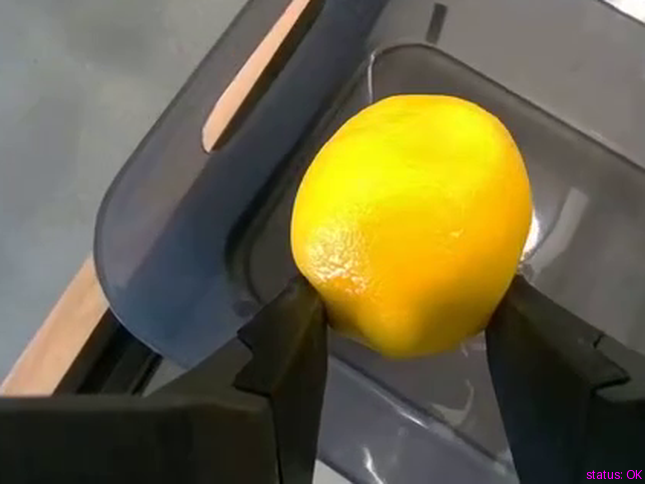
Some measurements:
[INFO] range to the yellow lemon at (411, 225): 0.09 m
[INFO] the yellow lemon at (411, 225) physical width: 0.04 m
